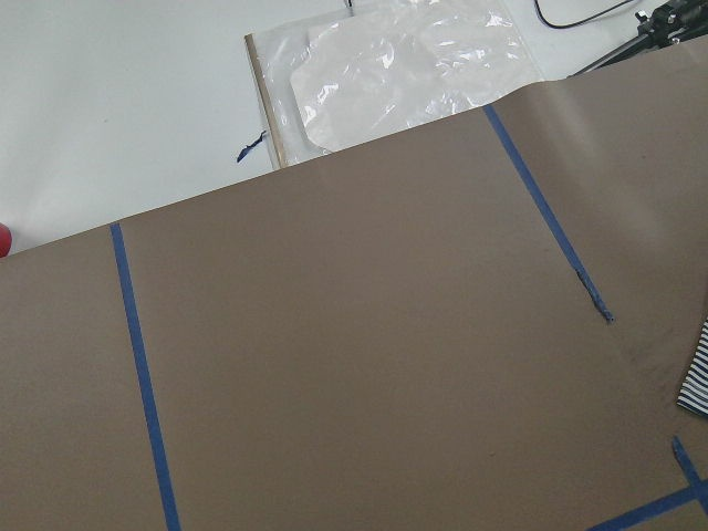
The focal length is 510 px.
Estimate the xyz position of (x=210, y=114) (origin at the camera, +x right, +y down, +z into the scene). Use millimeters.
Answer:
(-189, -203, 678)

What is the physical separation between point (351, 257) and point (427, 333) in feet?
0.334

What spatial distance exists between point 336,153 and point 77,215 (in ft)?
1.106

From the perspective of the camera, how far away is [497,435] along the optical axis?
426 millimetres

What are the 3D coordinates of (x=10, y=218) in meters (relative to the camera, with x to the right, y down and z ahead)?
(-0.421, -0.061, 0.627)

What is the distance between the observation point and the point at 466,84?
26.89 inches

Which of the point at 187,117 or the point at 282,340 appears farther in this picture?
the point at 187,117

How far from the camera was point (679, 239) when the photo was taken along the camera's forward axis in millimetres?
484

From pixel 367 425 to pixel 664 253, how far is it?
31.7 cm

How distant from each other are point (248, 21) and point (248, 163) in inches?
9.31

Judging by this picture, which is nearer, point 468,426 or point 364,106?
point 468,426

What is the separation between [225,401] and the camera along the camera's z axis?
0.445m

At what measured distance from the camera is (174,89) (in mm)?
695

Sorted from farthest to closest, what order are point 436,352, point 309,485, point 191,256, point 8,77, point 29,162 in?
point 8,77 → point 29,162 → point 191,256 → point 436,352 → point 309,485

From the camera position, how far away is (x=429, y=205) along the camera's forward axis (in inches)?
19.97

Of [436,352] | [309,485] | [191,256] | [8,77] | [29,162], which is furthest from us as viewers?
[8,77]

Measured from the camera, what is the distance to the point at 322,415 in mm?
438

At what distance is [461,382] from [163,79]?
0.565 meters

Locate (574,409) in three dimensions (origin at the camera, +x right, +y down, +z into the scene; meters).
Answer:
(0.185, 0.119, 0.431)

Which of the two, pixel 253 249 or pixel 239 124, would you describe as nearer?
pixel 253 249

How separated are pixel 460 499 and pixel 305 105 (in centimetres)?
50.1

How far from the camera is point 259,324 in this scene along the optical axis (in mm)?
469

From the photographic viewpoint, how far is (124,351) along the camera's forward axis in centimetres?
46.5
